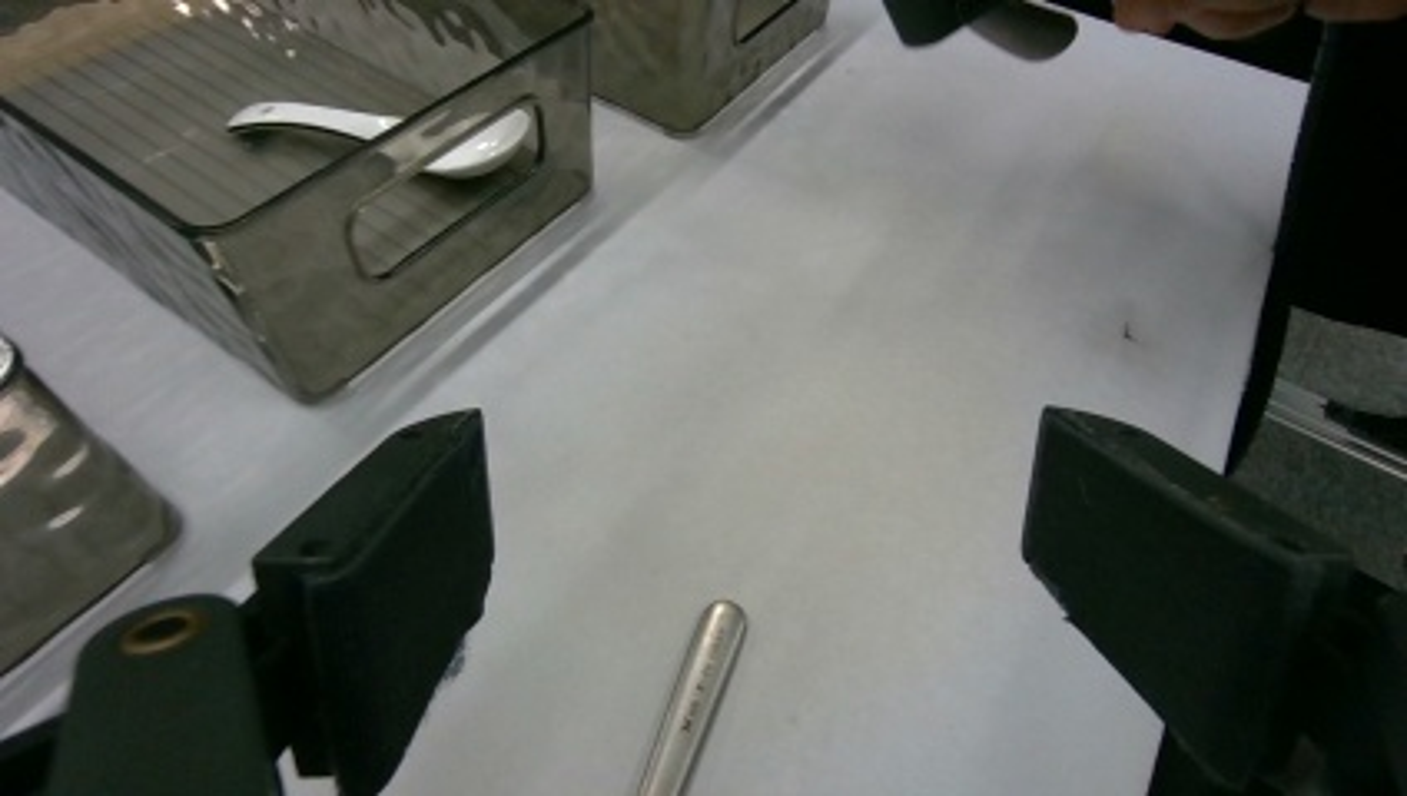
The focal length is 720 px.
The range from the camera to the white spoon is 28.1 cm.
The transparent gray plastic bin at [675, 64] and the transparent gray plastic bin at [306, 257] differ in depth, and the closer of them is the transparent gray plastic bin at [306, 257].
